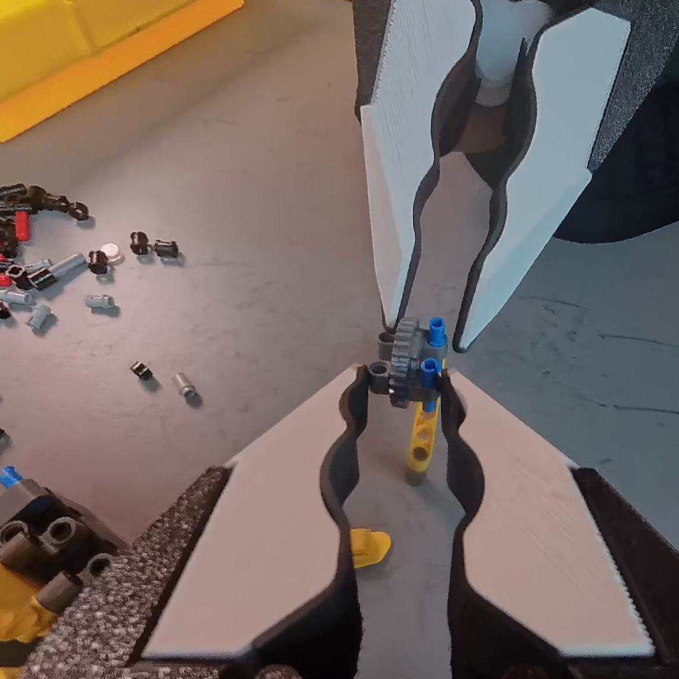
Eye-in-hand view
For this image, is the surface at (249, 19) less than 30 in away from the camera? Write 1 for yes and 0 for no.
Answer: 1
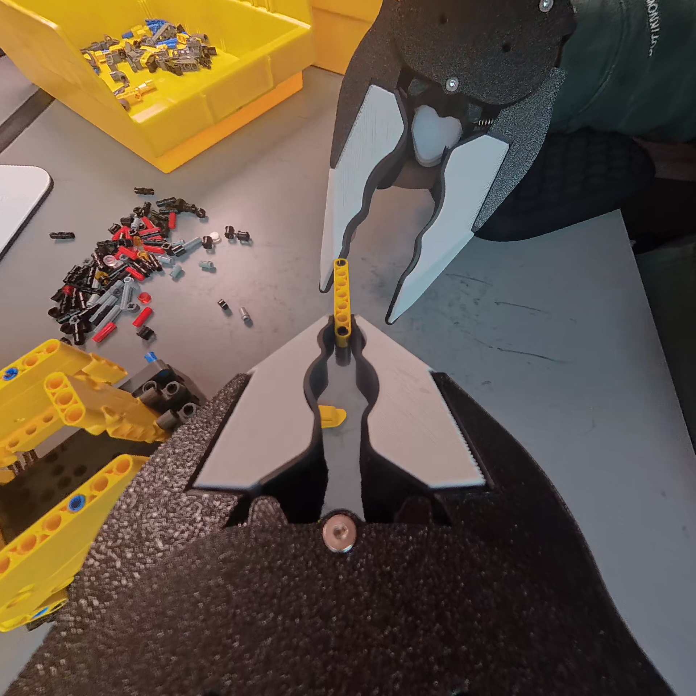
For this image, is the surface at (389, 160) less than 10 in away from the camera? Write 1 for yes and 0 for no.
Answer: 1
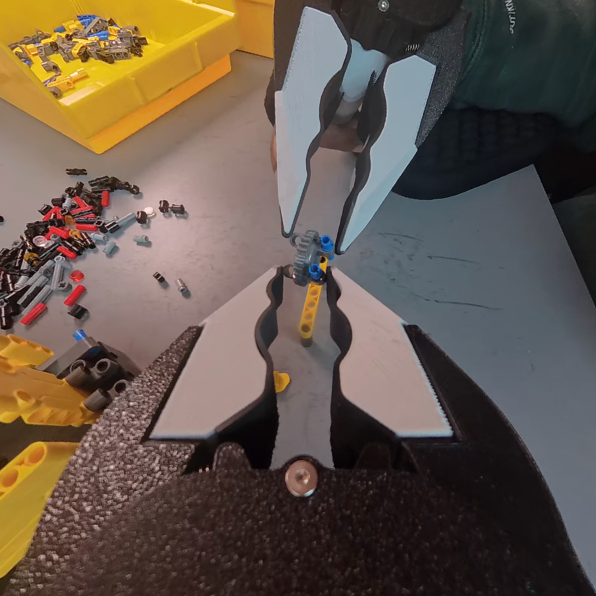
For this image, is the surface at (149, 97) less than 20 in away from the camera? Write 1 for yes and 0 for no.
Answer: 1
